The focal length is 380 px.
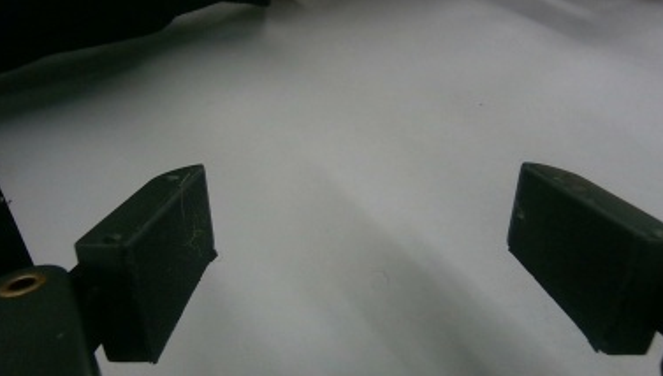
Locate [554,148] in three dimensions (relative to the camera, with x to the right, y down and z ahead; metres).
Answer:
(0.089, -0.016, 0.152)

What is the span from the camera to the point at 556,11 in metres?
0.19

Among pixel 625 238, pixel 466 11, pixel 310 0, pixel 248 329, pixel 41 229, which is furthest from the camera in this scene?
pixel 310 0

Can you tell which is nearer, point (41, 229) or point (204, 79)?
point (41, 229)

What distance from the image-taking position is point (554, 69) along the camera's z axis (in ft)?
0.56

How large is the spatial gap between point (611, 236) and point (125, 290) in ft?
0.28

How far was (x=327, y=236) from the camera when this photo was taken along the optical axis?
5.83 inches

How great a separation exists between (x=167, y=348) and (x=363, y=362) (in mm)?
70

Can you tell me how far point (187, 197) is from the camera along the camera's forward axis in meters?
0.09

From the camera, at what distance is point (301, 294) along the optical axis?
0.454 ft

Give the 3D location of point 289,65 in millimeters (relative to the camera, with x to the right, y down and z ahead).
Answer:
(-22, -63, 199)

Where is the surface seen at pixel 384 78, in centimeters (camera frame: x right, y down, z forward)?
(2.5, -5.3, 18.4)

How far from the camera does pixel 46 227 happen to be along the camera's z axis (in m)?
0.17

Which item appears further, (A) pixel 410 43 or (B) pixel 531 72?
(A) pixel 410 43

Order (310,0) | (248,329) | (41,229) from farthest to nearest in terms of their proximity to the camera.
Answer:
(310,0), (41,229), (248,329)

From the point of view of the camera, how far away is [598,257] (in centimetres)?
7.1

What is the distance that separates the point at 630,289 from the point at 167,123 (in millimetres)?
190

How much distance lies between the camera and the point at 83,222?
169mm

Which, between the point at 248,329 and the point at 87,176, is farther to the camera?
the point at 87,176

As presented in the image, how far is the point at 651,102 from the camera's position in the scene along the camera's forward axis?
0.15 meters

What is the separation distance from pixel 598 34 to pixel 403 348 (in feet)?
0.56

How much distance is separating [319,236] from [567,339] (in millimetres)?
89
